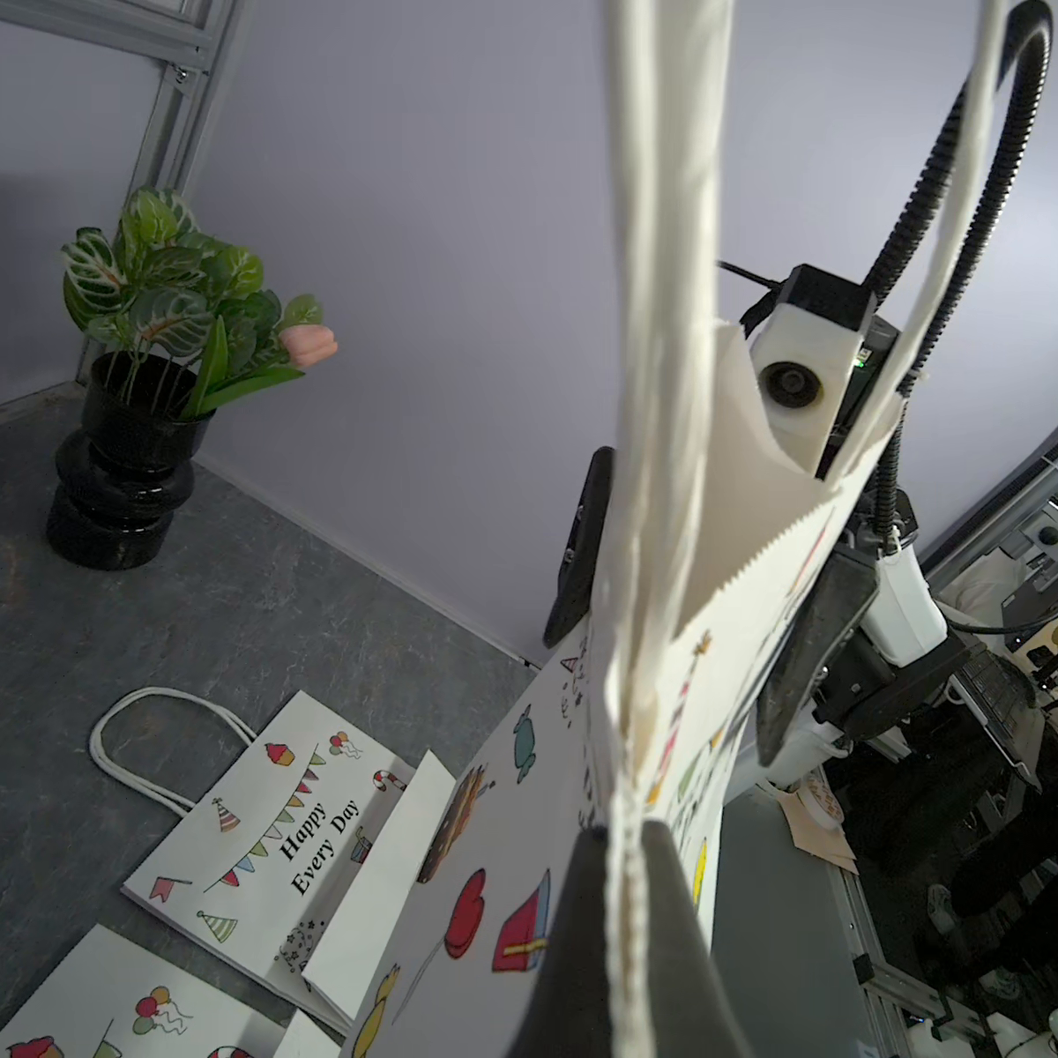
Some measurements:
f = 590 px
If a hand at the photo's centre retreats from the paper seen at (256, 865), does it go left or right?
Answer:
right
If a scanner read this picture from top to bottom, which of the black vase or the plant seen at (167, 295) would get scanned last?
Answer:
the black vase
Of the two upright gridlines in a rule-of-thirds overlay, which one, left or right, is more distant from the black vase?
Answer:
right
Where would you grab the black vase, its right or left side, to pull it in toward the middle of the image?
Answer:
right
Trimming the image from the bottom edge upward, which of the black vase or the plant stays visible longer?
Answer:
the plant
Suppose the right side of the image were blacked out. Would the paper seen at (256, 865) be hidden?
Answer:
no
